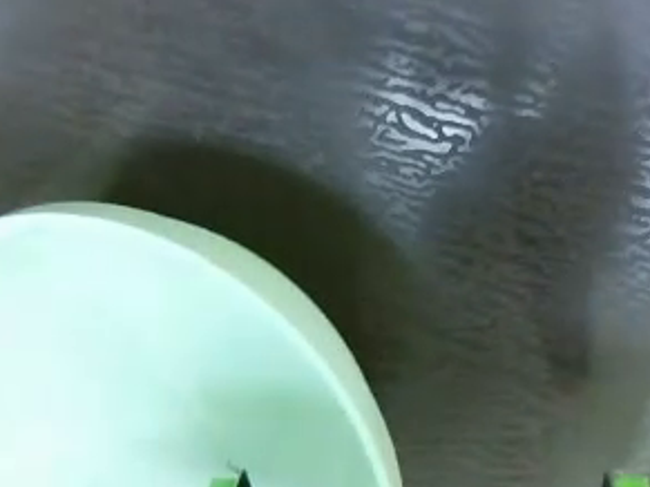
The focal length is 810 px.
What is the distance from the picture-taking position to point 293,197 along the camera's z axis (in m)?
0.177

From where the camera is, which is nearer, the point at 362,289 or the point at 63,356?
the point at 63,356

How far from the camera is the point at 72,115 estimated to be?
184 millimetres

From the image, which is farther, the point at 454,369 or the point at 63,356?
the point at 454,369

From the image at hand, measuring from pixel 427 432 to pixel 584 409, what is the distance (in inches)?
1.45

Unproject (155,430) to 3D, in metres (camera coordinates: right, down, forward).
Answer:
(-0.035, 0.037, 0.159)

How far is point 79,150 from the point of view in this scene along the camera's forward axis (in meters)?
0.186

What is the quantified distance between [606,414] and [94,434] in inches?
4.42

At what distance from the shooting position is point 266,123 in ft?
0.570

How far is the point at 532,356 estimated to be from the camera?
17.4 centimetres

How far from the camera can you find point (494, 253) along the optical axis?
170 millimetres

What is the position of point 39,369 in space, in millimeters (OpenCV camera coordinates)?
(-58, 24, 155)

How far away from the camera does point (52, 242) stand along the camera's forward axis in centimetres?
14.5

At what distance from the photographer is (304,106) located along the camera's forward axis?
0.171 m

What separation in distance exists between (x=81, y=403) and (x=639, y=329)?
0.390 ft

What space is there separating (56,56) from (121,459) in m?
0.092

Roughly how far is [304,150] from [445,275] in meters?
0.041

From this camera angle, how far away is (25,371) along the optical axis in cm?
15.6

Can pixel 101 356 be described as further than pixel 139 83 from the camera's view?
No

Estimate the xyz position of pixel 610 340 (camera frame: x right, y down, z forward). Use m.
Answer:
(0.062, 0.021, 0.168)

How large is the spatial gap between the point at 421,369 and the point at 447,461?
25 millimetres
